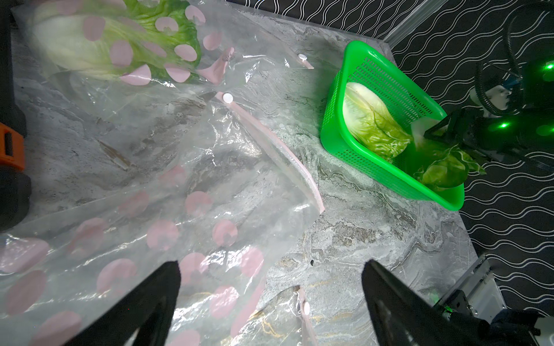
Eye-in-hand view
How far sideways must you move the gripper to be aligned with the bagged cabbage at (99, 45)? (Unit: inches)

left: 6.9 inches

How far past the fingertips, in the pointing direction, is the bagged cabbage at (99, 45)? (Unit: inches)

roughly 6.4 inches

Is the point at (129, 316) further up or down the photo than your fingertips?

down

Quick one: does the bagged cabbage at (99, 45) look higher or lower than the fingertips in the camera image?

higher

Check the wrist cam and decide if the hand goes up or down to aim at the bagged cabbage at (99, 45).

up

